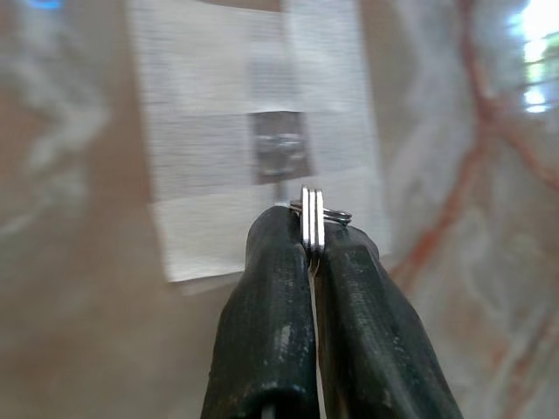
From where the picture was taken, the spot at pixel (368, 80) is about 15.0 cm away.
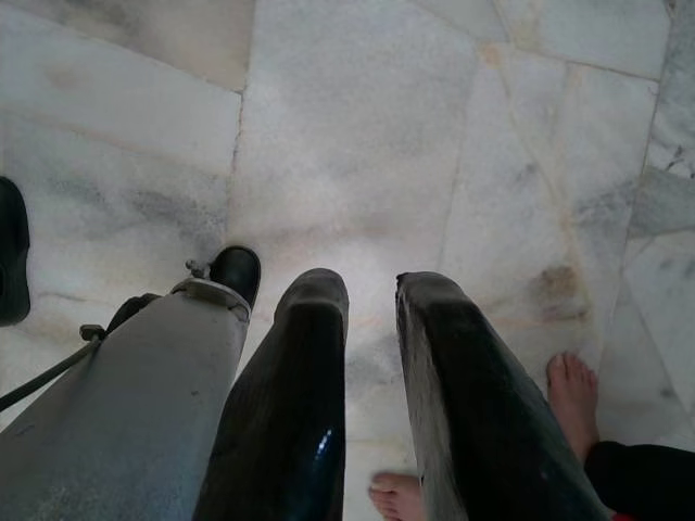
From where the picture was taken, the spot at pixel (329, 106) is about 61.7 cm away.
